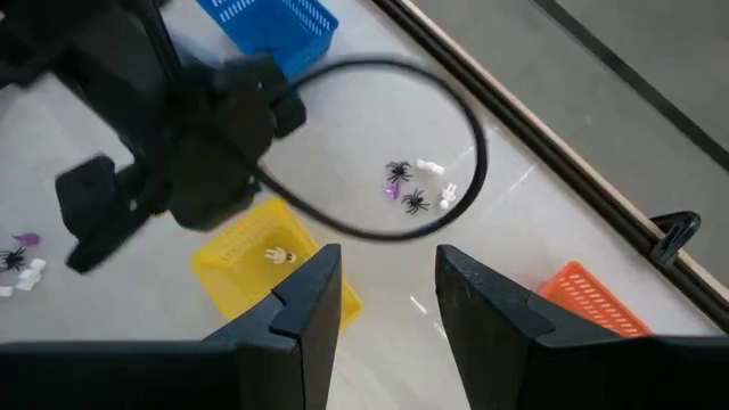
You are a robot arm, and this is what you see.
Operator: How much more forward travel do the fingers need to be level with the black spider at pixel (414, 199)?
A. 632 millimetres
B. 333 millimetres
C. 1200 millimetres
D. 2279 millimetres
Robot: B
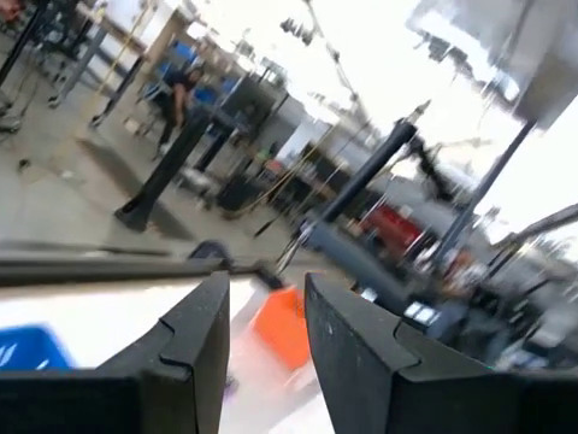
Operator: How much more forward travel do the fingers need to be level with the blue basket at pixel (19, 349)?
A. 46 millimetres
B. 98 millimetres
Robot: B
